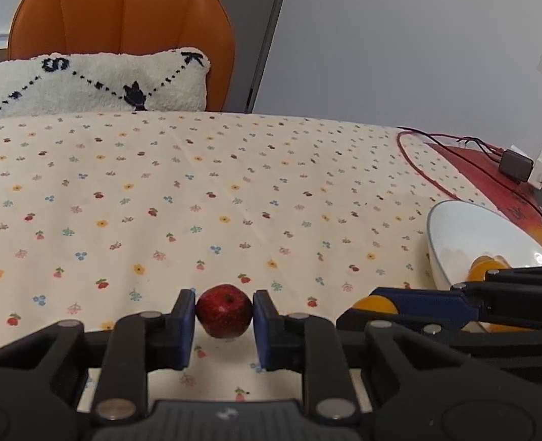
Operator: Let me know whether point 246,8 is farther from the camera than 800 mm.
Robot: Yes
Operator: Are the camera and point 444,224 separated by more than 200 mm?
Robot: Yes
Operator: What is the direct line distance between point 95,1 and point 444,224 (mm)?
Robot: 746 mm
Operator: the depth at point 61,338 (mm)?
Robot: 81 mm
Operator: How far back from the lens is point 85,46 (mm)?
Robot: 640 mm
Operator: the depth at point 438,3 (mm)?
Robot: 979 mm
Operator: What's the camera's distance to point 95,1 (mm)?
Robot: 615 mm
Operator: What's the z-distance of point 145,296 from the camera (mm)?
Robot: 202 mm
